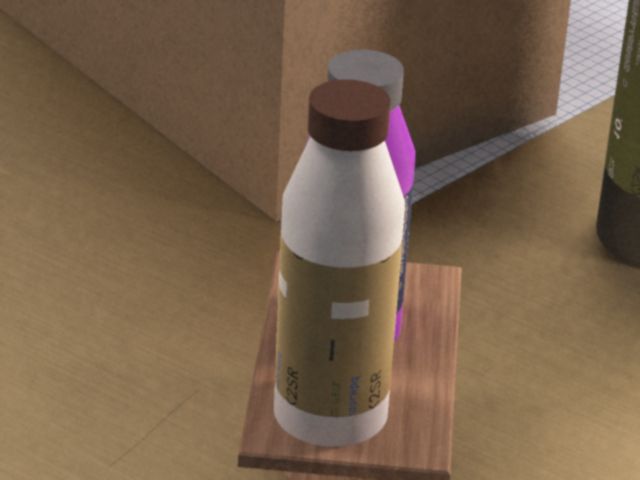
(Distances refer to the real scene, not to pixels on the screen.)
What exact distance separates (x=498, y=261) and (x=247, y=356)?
0.502 feet

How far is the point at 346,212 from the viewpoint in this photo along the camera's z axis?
0.741 metres

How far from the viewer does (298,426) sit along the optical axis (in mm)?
799

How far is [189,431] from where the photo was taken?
0.906m

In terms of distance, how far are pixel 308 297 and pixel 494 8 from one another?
1.182ft

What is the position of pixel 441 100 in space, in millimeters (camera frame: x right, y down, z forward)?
(65, -75, 1086)

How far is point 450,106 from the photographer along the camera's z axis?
1.093 m

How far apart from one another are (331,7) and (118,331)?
192 mm

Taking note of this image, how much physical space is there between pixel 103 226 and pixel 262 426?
0.857 ft

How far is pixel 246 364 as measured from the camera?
0.949 metres

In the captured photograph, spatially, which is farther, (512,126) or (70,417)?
(512,126)

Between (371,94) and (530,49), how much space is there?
15.25 inches

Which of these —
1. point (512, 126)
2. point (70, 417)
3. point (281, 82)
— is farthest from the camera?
point (512, 126)

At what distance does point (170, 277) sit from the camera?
1005 millimetres

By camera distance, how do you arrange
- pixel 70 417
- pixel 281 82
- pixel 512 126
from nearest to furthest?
pixel 70 417, pixel 281 82, pixel 512 126

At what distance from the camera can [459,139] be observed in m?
1.112

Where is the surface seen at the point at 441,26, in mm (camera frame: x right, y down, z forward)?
(64, -112, 1058)

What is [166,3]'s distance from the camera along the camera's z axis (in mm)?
1070

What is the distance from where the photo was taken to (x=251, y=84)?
3.370 ft

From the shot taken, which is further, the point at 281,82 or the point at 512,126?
the point at 512,126

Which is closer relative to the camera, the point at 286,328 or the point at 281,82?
the point at 286,328

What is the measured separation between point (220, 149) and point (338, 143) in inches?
13.66

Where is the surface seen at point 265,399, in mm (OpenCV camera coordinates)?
(-22, 65, 822)
